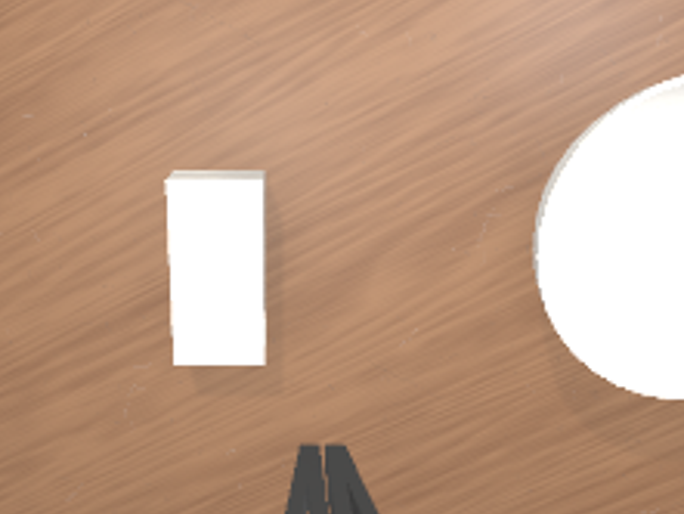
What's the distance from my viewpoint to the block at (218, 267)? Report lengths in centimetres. Its depth is about 34.8 centimetres.
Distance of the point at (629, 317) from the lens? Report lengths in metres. About 0.396 metres.
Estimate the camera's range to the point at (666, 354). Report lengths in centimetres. It's roughly 38.4 centimetres from the lens.
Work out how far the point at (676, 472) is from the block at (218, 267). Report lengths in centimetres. It's about 32.7 centimetres.
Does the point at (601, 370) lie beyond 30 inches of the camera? No
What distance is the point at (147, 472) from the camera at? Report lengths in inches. Its depth is about 16.5 inches.
